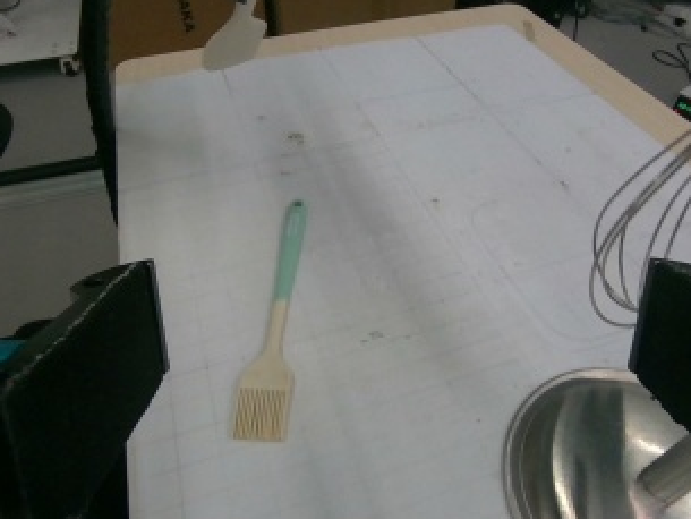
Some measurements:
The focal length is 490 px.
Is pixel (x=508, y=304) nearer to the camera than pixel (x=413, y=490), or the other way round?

pixel (x=413, y=490)

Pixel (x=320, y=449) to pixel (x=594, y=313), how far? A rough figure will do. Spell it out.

twenty-one centimetres

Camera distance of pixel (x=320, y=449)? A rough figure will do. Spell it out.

twenty-eight centimetres

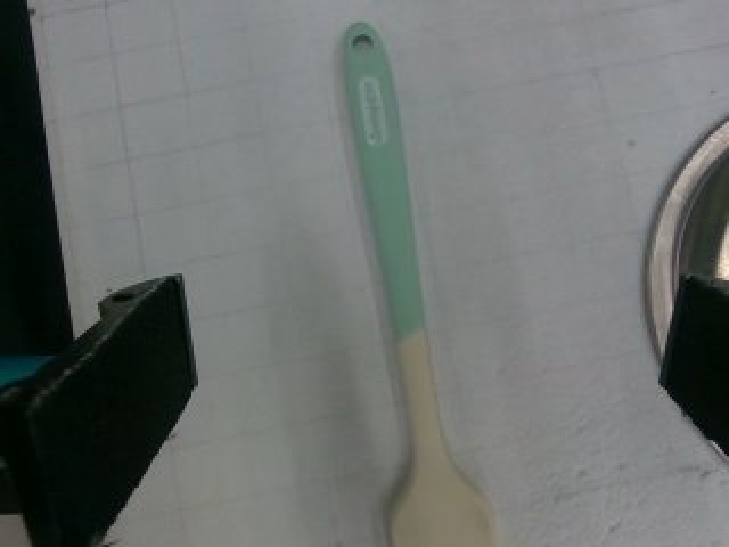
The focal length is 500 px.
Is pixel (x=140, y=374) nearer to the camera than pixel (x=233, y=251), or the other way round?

pixel (x=140, y=374)

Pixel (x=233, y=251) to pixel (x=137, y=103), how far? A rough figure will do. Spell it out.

six centimetres

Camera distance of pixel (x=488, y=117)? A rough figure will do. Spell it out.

seventeen centimetres

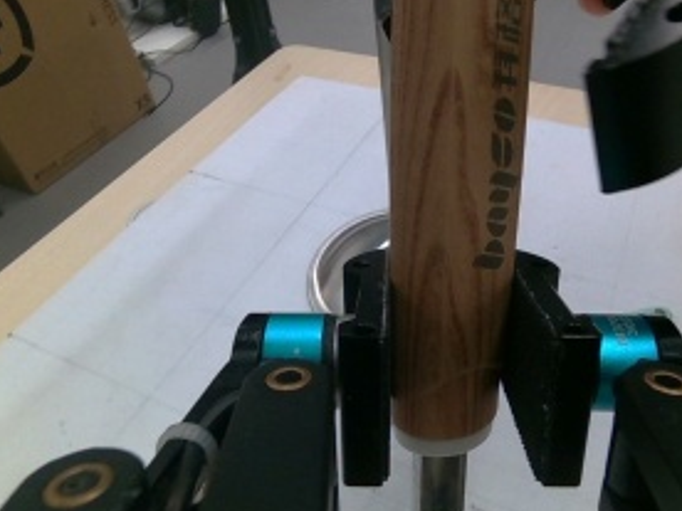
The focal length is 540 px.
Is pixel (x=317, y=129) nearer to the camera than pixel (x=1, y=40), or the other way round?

pixel (x=317, y=129)

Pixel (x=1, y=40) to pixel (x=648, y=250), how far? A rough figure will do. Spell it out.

one hundred fifty-eight centimetres

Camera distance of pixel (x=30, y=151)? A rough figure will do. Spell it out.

one hundred fifty-six centimetres

